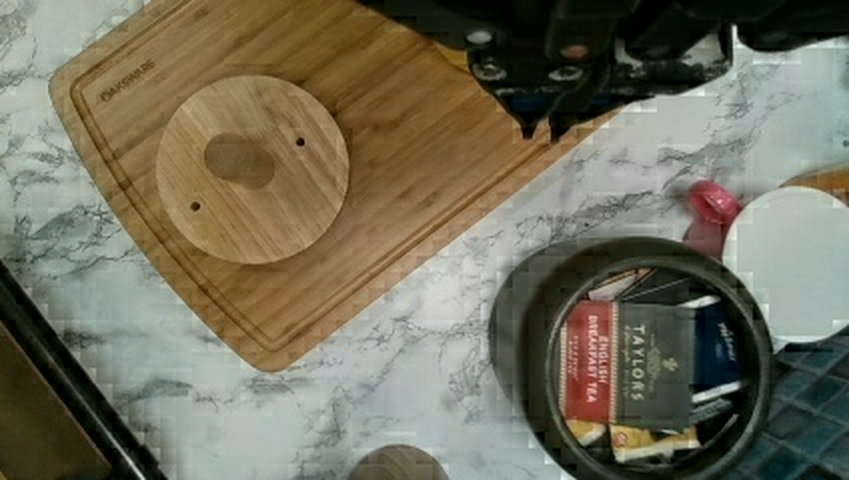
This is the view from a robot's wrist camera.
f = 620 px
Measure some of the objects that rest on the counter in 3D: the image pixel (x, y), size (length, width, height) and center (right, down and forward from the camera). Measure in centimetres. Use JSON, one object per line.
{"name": "brown round object", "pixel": [251, 169], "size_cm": [13.8, 13.7, 11.1], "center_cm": [-12.8, -5.4, 45.7]}

